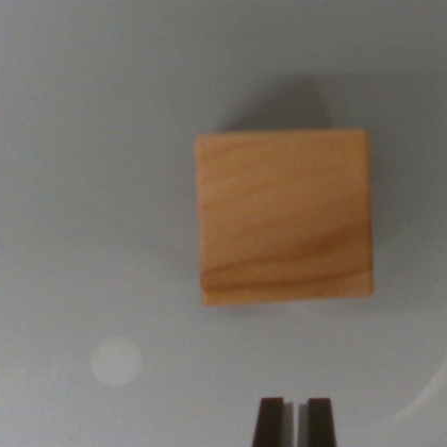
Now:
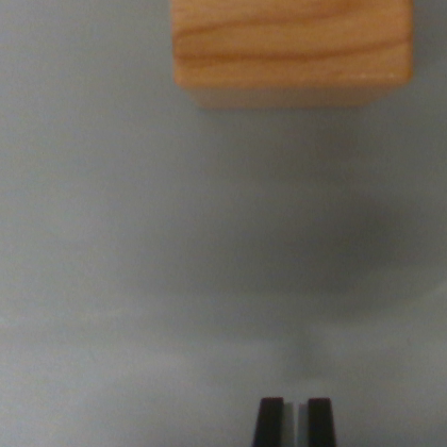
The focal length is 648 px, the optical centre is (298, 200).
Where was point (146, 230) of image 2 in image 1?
[172, 374]
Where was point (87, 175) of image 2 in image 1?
[126, 334]
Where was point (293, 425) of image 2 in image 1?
on the gripper
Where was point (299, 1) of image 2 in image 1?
[291, 245]
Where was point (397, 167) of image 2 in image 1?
[367, 316]
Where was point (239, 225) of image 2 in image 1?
[245, 366]
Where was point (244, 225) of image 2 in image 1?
[248, 366]
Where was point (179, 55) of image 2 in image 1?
[205, 287]
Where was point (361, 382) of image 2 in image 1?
out of view
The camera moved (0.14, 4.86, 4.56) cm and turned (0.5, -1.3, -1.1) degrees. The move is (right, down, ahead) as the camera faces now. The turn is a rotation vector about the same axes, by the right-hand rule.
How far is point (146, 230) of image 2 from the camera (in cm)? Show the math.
Match in image 1: (172, 374)
Lens distortion: small
Without the rotation = (172, 374) rotated by (-0.5, 1.3, 1.1) degrees = (184, 377)
Shift in y = 377 - 230 = 147 px
Pixels from centre = 377 - 200 = 177 px
Depth = (focal length * move down - pixels from centre * move ahead) / shift = (648 * 4.86 - 177 * 4.56) / 147 = (3149.28 - 807.12) / 147 = 2342.16 / 147 = 15.9 cm
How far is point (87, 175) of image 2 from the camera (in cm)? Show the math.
Match in image 1: (126, 334)
Lens distortion: small
Without the rotation = (126, 334) rotated by (-0.5, 1.3, 1.1) degrees = (139, 336)
Shift in y = 336 - 175 = 161 px
Pixels from centre = 336 - 200 = 136 px
Depth = (focal length * move down - pixels from centre * move ahead) / shift = (648 * 4.86 - 136 * 4.56) / 161 = (3149.28 - 620.16) / 161 = 2529.12 / 161 = 15.7 cm
